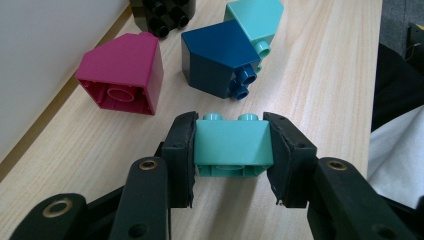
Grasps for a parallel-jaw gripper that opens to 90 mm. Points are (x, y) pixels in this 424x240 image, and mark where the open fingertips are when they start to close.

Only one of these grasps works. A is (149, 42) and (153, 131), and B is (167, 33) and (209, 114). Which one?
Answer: A

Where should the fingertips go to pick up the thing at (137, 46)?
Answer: [[99, 140], [159, 35]]

